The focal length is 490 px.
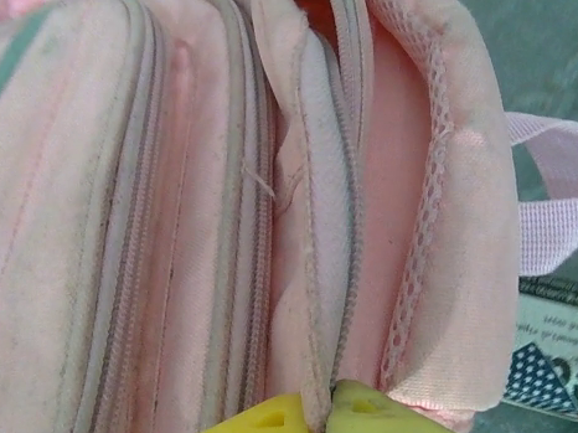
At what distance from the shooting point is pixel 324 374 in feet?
0.276

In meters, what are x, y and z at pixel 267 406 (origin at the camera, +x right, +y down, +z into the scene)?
(-0.004, 0.032, 0.081)

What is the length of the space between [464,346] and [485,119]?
0.053 m

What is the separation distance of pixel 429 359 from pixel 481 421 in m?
0.154

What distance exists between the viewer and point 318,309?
89mm

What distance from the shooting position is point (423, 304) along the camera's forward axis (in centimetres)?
10.8

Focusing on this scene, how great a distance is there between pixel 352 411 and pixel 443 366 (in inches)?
1.28

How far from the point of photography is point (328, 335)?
87 millimetres

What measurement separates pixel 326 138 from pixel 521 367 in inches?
5.94

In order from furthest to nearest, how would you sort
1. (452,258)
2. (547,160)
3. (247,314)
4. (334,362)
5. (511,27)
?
(511,27), (547,160), (247,314), (452,258), (334,362)

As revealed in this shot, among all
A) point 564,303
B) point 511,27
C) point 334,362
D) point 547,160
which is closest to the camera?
point 334,362

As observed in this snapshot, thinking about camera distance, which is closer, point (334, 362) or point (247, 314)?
point (334, 362)

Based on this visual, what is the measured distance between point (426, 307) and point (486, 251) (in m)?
0.018

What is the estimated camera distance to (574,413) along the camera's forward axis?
19.3 cm

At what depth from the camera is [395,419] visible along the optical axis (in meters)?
0.074

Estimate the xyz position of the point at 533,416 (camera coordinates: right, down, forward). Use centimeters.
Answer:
(11.8, 9.6, 22.4)

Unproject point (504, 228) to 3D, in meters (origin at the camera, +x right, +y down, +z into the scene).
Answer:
(0.049, 0.003, 0.107)

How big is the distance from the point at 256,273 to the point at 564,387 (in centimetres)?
14.8

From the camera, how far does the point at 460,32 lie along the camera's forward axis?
0.399 feet

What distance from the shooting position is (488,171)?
0.361 feet

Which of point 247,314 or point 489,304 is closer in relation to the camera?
point 489,304

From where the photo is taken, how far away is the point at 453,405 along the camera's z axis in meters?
0.101

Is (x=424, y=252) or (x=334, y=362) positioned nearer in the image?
(x=334, y=362)
